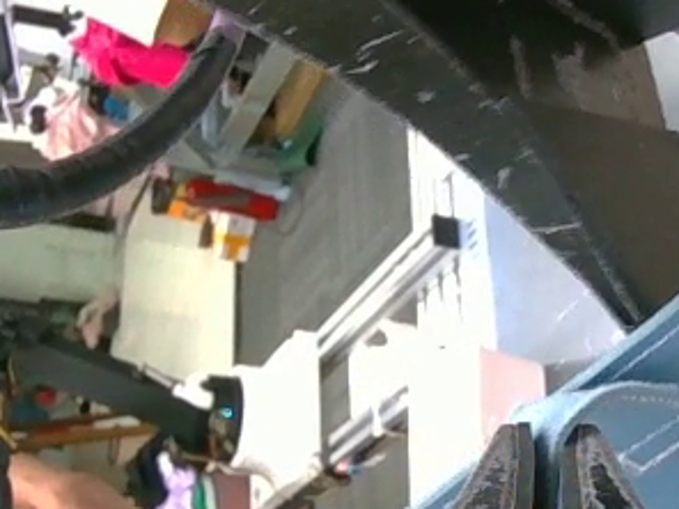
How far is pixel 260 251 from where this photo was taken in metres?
4.384

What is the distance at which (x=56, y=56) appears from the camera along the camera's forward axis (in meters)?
3.391

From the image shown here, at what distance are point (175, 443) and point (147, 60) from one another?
2.001 meters

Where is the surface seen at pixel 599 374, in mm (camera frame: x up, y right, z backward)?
(-19, 42, -156)

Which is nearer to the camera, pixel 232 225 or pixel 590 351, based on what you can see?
pixel 590 351

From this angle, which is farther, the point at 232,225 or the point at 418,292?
the point at 232,225

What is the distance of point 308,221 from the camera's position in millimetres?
3831

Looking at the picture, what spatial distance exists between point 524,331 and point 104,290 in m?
4.960

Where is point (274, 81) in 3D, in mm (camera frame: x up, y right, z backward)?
(606, -209, -3687)

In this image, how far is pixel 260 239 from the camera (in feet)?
14.466

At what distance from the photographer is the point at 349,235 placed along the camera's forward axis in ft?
11.123

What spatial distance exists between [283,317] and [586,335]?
3308mm

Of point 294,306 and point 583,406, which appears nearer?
point 583,406

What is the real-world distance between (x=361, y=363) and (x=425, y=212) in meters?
0.172

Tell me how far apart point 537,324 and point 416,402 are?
0.336 feet

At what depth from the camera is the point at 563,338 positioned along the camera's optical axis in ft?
2.188

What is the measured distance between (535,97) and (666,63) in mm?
498

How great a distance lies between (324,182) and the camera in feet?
12.178

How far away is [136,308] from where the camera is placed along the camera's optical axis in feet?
16.564

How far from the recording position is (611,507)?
0.337ft

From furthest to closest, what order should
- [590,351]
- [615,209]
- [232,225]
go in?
[232,225]
[590,351]
[615,209]

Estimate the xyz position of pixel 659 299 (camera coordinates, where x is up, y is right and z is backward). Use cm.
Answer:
(-0.8, 5.6, -16.9)

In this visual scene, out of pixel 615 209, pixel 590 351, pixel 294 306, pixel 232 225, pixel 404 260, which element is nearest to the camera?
pixel 615 209
